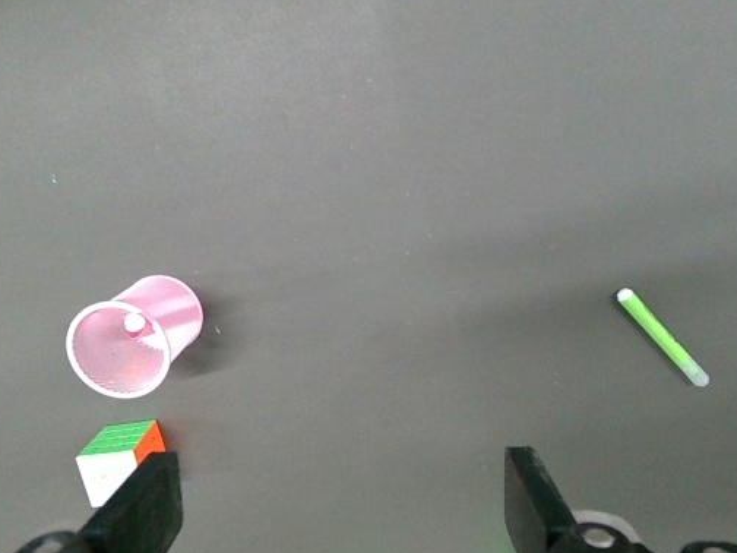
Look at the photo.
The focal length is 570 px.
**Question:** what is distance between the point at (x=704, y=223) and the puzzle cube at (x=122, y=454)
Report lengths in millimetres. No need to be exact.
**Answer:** about 603 mm

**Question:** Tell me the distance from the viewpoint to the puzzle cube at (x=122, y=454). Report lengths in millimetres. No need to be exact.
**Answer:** about 562 mm

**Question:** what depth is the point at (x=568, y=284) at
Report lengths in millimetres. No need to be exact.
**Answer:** about 546 mm

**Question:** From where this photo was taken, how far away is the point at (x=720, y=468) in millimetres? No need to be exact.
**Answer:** about 589 mm

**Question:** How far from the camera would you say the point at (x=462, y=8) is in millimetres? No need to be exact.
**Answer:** about 484 mm

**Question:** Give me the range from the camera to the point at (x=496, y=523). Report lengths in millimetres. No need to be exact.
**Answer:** about 626 mm

